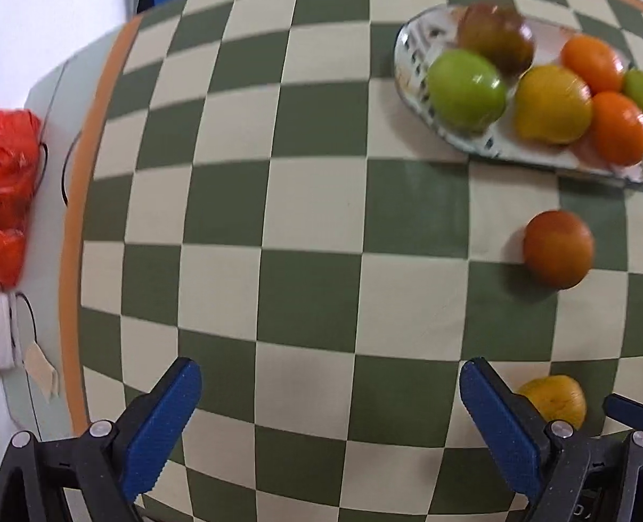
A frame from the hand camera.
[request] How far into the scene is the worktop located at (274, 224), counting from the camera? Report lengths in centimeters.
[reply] 26.1 cm.
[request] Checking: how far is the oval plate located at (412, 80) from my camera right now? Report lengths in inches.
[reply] 8.8 in.
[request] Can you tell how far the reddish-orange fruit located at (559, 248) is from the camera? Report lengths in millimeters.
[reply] 167 mm.
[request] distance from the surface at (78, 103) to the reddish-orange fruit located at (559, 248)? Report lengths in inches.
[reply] 23.4 in.
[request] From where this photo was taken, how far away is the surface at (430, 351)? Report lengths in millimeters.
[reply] 228 mm.
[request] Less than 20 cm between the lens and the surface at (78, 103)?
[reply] No.
